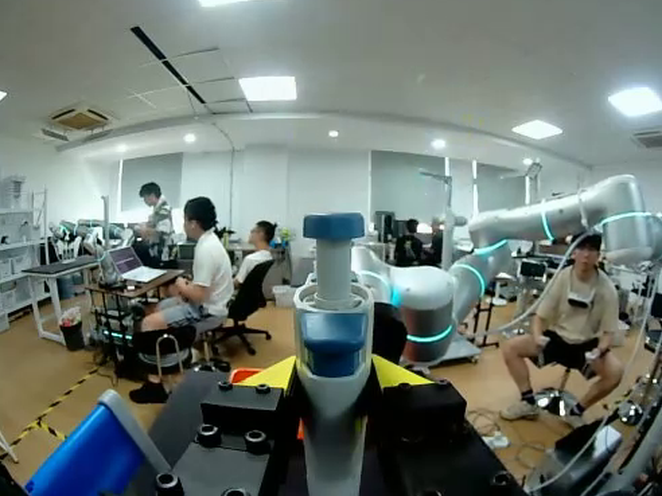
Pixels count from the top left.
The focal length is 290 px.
Looking through the camera, the spot at pixel (462, 71) is about 2.14 metres away.
From the viewpoint of this photo, the spot at pixel (186, 187) is 5.02 metres away.
The camera's distance to the spot at pixel (283, 335) comes out to 2.78 metres.
The real-world distance between the spot at pixel (117, 293) and the spot at pixel (462, 71) is approximately 3.36 metres.
